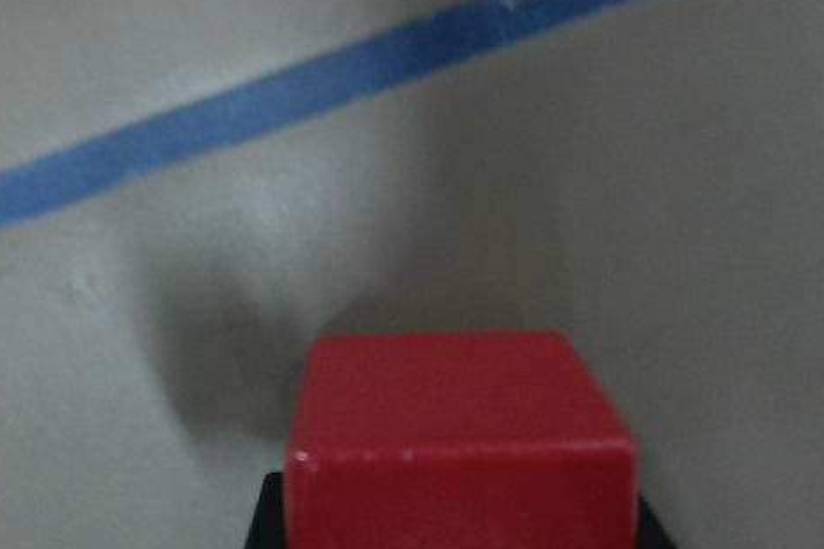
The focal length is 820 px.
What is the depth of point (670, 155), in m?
0.157
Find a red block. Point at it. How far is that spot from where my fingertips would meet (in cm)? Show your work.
Where the fingertips would meet: at (443, 513), depth ≈ 16.0 cm
Red block: at (459, 480), depth ≈ 11.2 cm
Ahead = object depth - fingertip depth = 11.2 - 16.0 = -4.8 cm
Right of the fingertips ≈ -0.2 cm
Down from the fingertips ≈ -2.2 cm
Distance = sqrt(ahead^2 + right^2 + down^2) = sqrt((-4.8)^2 + (-0.2)^2 + (-2.2)^2) = 5.3 cm
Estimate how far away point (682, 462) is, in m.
0.170
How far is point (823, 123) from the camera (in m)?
0.156
